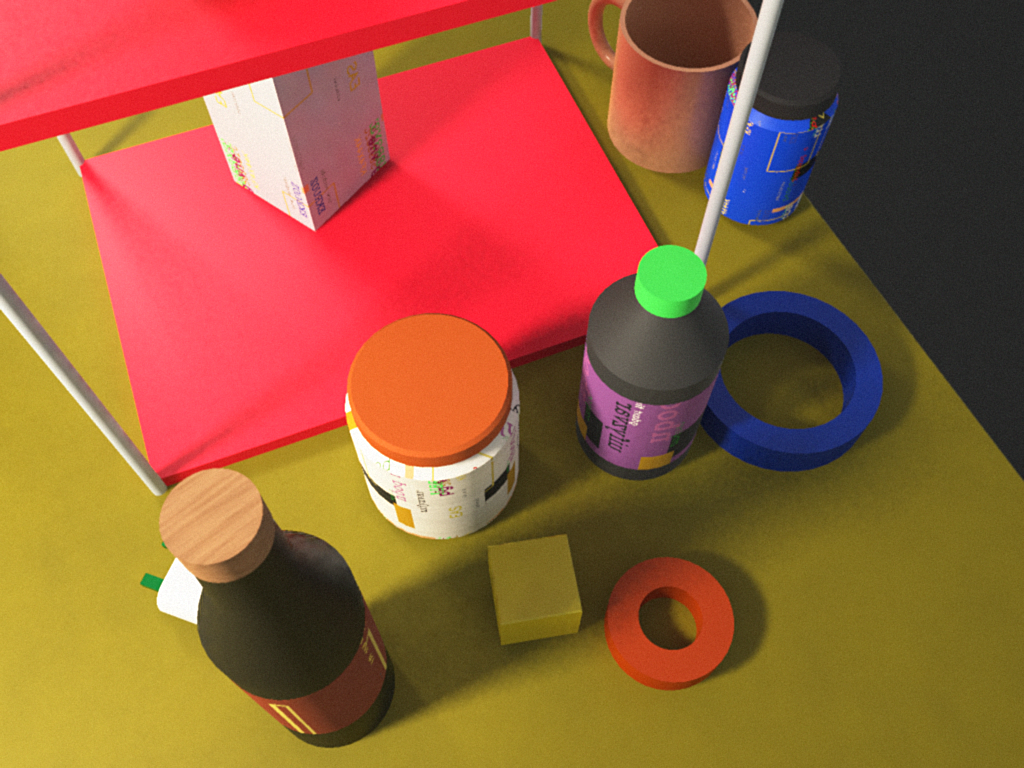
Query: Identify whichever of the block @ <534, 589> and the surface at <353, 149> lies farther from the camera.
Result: Farther: the surface at <353, 149>
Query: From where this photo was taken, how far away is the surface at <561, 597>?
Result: That's 47.0 cm.
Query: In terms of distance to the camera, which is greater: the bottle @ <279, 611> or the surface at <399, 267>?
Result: the surface at <399, 267>
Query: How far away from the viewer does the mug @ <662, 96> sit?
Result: Approximately 59.4 cm.
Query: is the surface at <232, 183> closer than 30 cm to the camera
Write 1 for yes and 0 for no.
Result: 0
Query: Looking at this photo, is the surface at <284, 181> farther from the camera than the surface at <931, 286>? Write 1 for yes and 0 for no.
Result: 0
